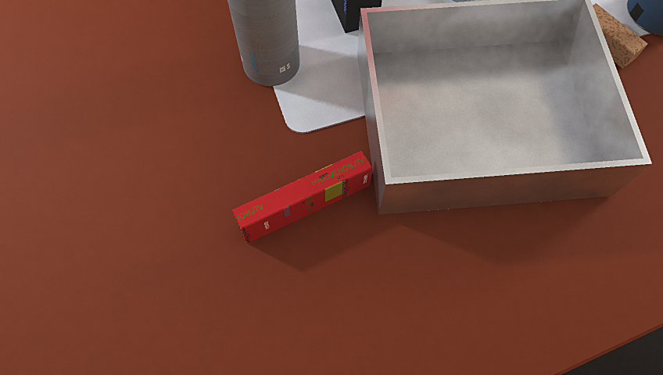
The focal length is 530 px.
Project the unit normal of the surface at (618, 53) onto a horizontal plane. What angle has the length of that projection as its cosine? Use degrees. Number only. 0
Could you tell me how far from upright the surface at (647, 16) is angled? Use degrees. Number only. 0
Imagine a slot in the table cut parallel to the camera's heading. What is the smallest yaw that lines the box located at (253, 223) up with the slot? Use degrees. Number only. 62
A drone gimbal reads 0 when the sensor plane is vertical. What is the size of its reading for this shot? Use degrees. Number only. 66
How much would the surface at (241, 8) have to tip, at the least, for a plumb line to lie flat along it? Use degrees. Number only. 0
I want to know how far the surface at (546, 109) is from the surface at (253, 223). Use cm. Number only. 24
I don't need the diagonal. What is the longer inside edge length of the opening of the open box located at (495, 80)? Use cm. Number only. 16
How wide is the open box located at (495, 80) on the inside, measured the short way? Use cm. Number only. 13
